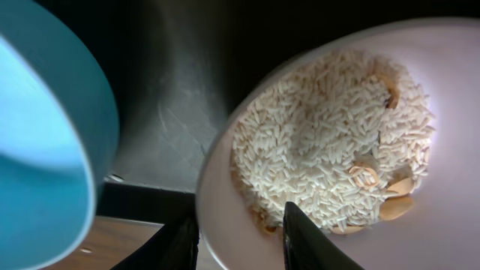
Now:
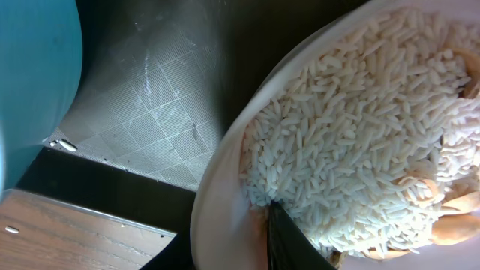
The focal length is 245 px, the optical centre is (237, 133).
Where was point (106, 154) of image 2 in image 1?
[144, 179]
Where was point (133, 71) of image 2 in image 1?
[152, 118]
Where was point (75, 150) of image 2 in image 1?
[122, 180]
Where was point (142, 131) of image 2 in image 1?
[166, 158]
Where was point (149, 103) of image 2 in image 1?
[167, 137]
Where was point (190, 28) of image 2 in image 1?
[184, 82]
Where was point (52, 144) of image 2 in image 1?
[107, 179]
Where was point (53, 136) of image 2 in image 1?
[106, 174]
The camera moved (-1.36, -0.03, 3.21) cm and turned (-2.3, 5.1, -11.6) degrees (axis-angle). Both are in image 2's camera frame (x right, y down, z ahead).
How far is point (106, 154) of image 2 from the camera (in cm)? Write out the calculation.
Same point in image 1: (144, 179)
Lens distortion: small
With the camera's turn undone = (144, 179) rotated by (2.3, -5.1, 11.6) degrees = (112, 148)
Disparity in x = 112 − 106 = 6 px, too small to triangulate
Estimated depth ≈ 10.3 cm
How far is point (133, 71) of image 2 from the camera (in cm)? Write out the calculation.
Same point in image 1: (152, 118)
Lens distortion: small
With the camera's turn undone = (152, 118) rotated by (2.3, -5.1, 11.6) degrees = (132, 88)
Disparity in y = 88 − 71 = 17 px
Pixels from centre = 88 − 133 = -45 px
Depth = (focal length × move down − pixels from centre × move ahead) ÷ disparity = (245 × (-0.03) − (-45) × 3.21) ÷ 17 = (-7.35 − (-144.45)) ÷ 17 = 137.1 ÷ 17 = 8.1 cm
